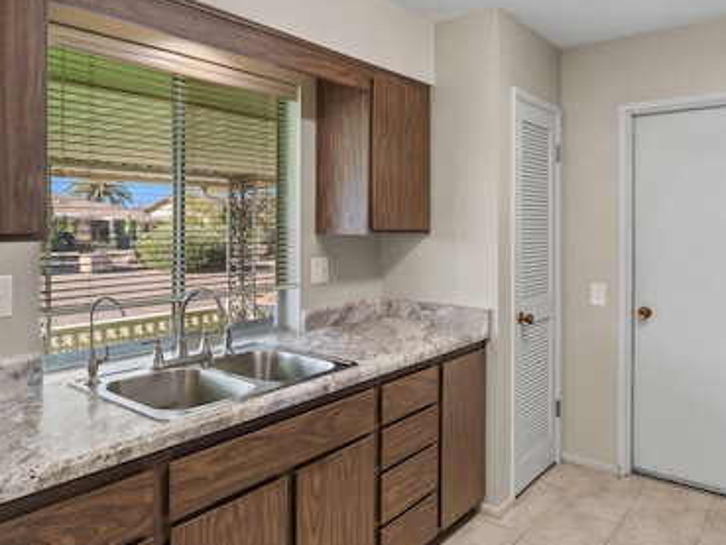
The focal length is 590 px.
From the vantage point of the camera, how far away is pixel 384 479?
230 centimetres

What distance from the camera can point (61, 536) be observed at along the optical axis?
1241mm

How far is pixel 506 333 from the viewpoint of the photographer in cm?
301

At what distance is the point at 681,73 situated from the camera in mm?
3252

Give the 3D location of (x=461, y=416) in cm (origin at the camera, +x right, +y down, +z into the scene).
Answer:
(44, 65, 280)

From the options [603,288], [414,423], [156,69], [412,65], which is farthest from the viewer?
[603,288]

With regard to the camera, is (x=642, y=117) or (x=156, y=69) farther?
(x=642, y=117)

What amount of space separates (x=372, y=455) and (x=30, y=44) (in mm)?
1741

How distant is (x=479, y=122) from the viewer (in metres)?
2.95

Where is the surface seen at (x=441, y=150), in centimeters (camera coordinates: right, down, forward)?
(40, -64, 308)

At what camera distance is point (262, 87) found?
2493 mm

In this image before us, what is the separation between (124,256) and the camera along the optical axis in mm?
2071

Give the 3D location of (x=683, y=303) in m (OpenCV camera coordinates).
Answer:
(1.73, 0.16, 3.38)

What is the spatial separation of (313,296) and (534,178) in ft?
4.56

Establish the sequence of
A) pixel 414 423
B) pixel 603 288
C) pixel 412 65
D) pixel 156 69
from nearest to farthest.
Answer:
pixel 156 69 < pixel 414 423 < pixel 412 65 < pixel 603 288

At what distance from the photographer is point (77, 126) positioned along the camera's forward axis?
1882 mm

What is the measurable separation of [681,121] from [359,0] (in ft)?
6.34

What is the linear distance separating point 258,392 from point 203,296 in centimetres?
75

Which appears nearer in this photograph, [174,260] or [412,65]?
[174,260]

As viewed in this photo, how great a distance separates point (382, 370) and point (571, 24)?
2.18 m

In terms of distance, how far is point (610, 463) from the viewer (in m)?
3.59

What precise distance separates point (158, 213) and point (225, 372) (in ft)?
2.17
